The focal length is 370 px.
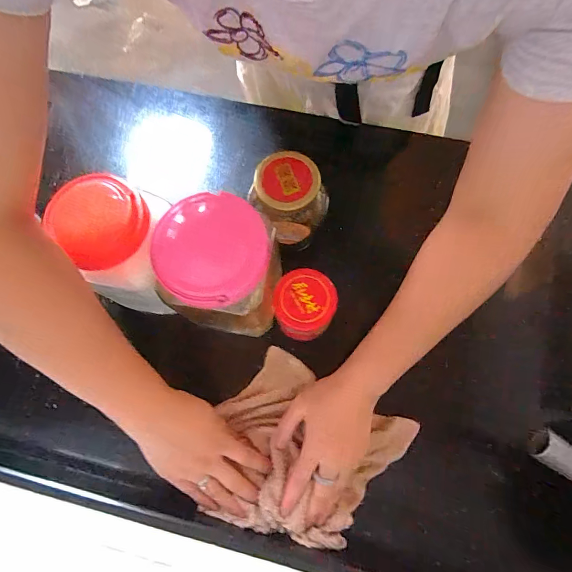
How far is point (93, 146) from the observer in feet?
1.946

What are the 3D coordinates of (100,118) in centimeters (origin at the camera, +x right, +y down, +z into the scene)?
(-30.0, -27.0, 58.9)

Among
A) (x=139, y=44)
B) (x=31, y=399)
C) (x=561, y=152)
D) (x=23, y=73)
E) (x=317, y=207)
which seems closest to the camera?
(x=23, y=73)

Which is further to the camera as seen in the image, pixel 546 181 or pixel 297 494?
pixel 297 494

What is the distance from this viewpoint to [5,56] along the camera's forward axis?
21.1cm

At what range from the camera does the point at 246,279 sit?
1.037 ft

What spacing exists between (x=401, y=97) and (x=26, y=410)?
68.0 cm

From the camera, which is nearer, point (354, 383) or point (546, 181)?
point (546, 181)

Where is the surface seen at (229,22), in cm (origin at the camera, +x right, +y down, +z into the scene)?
(-4.2, -19.8, 27.4)

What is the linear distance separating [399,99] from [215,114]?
0.285m

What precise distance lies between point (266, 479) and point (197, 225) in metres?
0.285

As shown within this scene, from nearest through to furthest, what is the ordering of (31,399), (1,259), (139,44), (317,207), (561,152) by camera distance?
(1,259)
(561,152)
(317,207)
(31,399)
(139,44)

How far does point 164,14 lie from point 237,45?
175.1 cm

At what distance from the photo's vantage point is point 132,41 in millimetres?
1614

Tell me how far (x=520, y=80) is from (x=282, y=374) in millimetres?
365

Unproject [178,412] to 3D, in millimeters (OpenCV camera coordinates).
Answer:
(-114, 134, 387)

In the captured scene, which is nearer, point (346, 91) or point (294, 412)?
point (294, 412)

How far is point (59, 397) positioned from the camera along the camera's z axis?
476 millimetres

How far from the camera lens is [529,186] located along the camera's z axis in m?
0.310

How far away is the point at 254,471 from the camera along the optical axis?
1.335 feet

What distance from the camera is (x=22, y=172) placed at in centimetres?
25.4

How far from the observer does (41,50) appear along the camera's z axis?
22.8 cm
